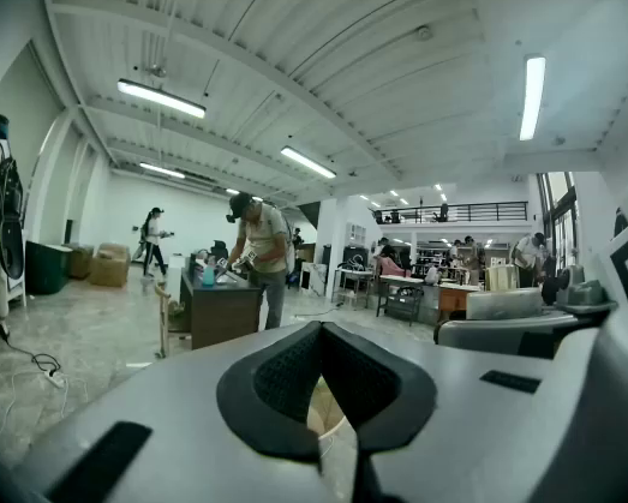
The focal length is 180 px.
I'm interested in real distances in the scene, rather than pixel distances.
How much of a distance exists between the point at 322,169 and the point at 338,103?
4.283ft

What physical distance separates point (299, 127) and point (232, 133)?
122.6 centimetres

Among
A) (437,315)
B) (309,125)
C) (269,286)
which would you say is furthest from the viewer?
(437,315)

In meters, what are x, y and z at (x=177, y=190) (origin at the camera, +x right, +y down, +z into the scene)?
(-3.834, -1.617, 4.203)

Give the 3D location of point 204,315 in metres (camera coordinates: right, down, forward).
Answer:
(-0.719, 0.431, 1.085)

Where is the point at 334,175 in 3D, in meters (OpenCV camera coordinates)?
(0.379, -1.420, 3.188)

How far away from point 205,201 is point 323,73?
473.4 cm

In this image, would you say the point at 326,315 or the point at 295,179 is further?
the point at 295,179

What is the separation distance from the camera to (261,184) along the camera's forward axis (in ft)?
16.000

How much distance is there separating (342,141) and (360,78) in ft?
3.968

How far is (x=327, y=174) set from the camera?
3.183 meters

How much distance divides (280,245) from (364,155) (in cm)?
242.7

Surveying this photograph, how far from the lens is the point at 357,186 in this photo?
4101 mm

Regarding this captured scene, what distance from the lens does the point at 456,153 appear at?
218.5cm

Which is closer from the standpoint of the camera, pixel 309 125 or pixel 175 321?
pixel 175 321

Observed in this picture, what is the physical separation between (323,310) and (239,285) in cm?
230.2

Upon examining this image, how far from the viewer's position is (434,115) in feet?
5.242

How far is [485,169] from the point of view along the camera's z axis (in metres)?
2.352

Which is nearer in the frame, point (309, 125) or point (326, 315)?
point (309, 125)

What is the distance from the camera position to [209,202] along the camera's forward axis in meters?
4.820

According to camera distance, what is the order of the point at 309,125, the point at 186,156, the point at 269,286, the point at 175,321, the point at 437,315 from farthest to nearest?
the point at 186,156 → the point at 437,315 → the point at 309,125 → the point at 269,286 → the point at 175,321

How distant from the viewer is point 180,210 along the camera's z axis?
4339 millimetres

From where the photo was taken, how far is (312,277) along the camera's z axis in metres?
4.295
